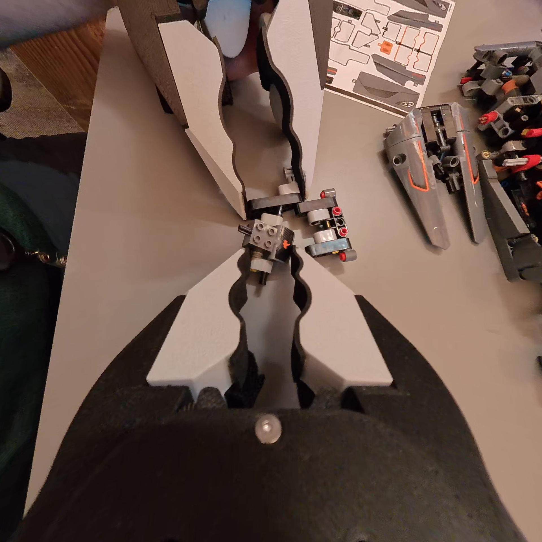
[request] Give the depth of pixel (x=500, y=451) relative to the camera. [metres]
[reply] 0.143 m
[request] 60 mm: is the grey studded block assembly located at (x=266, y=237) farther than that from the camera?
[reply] yes
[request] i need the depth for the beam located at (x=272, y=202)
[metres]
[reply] 0.158 m
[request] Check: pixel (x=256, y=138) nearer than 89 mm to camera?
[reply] no
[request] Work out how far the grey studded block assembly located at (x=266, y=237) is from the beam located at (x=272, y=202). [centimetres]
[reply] 3.2 cm
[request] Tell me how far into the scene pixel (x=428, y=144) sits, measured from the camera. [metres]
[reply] 0.172 m
